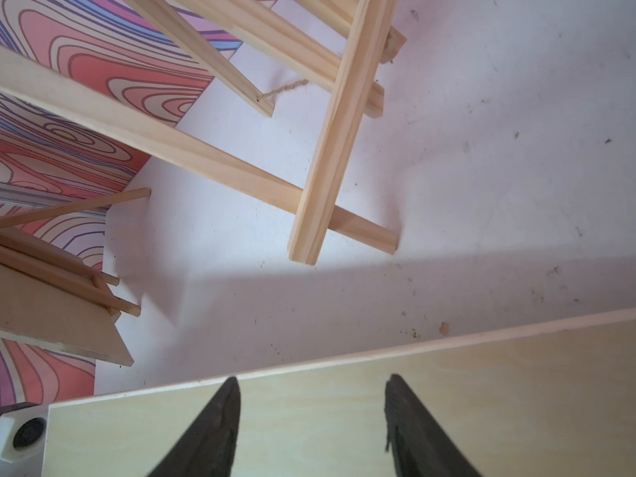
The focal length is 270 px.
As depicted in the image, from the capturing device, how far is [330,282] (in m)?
0.23

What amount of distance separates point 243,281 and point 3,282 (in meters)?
0.32

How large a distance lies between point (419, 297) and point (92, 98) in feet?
0.67

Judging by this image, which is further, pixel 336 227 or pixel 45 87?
pixel 336 227

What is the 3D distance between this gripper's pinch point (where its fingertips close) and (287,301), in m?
0.17

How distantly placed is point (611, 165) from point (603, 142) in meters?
0.01

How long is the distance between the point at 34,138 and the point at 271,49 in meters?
0.68

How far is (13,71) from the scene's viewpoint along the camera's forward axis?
4.01 inches

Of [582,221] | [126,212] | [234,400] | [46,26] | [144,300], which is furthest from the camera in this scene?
[126,212]

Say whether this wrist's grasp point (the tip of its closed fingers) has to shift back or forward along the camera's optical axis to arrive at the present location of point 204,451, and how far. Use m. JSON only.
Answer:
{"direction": "back", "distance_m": 0.029}

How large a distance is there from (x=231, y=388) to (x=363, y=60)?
0.14 m

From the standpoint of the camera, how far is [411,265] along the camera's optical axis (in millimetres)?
191

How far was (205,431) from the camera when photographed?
0.07m

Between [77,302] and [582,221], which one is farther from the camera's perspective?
[77,302]

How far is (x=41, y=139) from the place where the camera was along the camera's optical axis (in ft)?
1.76

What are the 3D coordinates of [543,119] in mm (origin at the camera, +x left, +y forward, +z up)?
(-129, 154, 63)

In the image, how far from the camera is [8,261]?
379 mm

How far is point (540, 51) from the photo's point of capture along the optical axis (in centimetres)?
15.9

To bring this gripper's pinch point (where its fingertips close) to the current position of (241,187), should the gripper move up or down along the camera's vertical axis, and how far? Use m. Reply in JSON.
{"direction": "up", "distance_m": 0.077}

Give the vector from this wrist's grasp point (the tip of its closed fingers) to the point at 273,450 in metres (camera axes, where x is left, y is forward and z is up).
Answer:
(0.023, 0.046, -0.055)

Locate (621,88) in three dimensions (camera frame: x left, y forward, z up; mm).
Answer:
(-153, 136, 70)

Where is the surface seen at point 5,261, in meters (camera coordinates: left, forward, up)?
(0.449, 0.377, -0.031)

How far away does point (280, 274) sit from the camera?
0.28 m

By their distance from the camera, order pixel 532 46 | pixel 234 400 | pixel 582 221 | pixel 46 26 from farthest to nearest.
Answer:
1. pixel 46 26
2. pixel 532 46
3. pixel 582 221
4. pixel 234 400

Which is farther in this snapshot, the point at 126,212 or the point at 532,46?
the point at 126,212

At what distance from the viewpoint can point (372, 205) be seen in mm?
217

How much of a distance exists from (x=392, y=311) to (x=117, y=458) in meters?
0.21
